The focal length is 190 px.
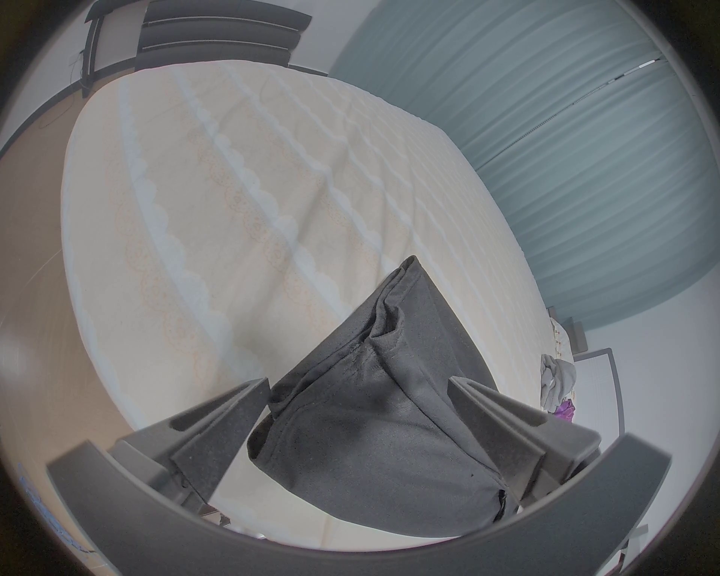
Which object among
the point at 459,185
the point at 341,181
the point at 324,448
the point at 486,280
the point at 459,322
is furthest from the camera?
the point at 459,185

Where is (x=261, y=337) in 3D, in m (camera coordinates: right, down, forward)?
(-0.060, 0.030, 0.111)

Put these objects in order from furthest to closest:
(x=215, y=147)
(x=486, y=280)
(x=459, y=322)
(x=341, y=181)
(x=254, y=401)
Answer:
(x=486, y=280), (x=459, y=322), (x=341, y=181), (x=215, y=147), (x=254, y=401)

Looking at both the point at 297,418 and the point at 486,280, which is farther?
the point at 486,280

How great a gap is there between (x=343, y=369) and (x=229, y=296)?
0.292 feet

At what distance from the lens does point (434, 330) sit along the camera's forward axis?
7.80 inches

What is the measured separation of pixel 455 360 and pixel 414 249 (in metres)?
0.142

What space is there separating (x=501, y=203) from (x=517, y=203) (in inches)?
4.67

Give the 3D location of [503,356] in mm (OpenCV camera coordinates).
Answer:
(270, 129, 304)

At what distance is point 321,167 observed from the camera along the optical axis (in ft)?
0.620

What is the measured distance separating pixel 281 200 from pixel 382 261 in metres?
0.109

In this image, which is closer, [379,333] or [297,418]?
[297,418]

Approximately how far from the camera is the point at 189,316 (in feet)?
0.294

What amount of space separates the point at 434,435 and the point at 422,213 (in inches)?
11.31

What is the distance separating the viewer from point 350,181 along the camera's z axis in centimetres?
20.8

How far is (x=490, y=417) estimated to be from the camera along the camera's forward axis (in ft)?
0.181

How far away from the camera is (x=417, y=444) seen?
0.445ft

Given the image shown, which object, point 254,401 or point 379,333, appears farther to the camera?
point 379,333

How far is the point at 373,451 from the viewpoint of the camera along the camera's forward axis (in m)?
0.115

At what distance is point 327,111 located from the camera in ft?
0.814

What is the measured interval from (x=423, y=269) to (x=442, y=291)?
4.6cm

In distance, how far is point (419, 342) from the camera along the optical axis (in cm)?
18.0

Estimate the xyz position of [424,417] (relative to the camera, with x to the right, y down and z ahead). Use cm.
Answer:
(5.8, 11.6, 15.1)
